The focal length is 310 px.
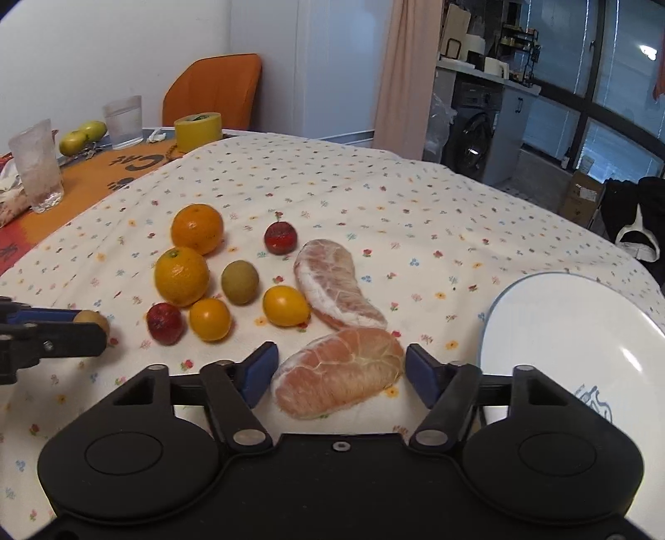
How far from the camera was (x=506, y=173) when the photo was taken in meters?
2.154

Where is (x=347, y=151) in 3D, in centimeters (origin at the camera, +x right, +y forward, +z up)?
(0.8, 43.0, 18.1)

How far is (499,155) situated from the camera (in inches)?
75.13

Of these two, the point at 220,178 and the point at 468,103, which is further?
the point at 468,103

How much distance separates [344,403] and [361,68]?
3.472ft

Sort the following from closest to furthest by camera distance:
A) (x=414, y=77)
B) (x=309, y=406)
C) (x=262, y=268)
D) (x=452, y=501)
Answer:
(x=452, y=501) < (x=309, y=406) < (x=262, y=268) < (x=414, y=77)

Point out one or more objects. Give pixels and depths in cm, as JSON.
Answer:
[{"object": "peeled pomelo segment", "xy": [339, 370], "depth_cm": 13.3}, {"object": "white plate", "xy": [561, 332], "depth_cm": 17.1}, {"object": "orange chair", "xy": [216, 89], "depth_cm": 90.3}]

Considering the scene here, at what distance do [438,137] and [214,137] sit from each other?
1.155 m

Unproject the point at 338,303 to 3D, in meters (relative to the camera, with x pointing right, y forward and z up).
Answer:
(-0.002, 0.180, -0.016)

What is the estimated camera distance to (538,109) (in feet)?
6.309

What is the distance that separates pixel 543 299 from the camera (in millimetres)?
173

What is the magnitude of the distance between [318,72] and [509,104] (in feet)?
5.098

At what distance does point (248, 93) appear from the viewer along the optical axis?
831 millimetres

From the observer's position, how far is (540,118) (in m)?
1.948

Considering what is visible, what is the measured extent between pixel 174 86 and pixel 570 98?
2663mm

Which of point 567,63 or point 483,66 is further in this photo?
point 567,63

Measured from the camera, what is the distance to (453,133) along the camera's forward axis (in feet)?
4.562

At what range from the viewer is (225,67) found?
34.66 inches
